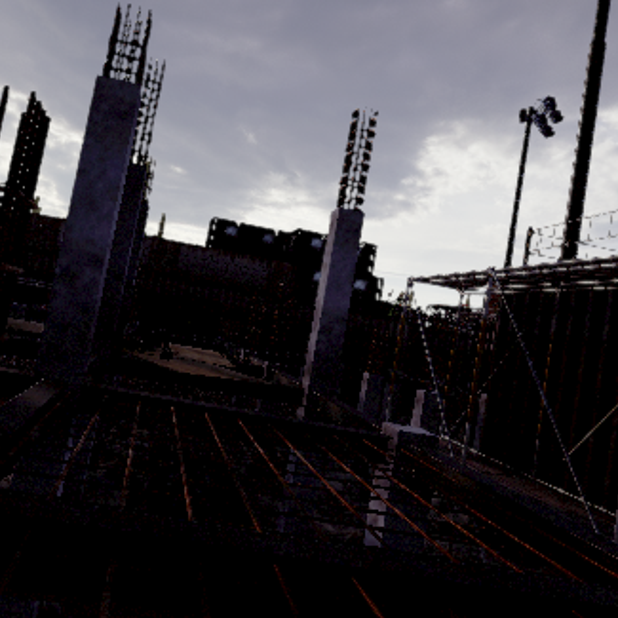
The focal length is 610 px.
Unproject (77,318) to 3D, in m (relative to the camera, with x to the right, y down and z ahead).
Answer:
(-3.11, 0.11, 7.71)

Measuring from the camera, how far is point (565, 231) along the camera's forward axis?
14.8 meters

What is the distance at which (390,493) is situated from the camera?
8.82 meters

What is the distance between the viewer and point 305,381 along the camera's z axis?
14.0 meters

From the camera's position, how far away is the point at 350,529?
55.0 feet

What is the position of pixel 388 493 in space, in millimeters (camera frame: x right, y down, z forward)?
(998, 2480, 8813)

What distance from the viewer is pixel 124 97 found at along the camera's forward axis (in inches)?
308

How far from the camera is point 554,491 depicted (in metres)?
12.8

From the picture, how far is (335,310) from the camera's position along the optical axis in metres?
13.8

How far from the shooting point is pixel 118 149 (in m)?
7.82

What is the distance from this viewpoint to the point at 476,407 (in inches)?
1241
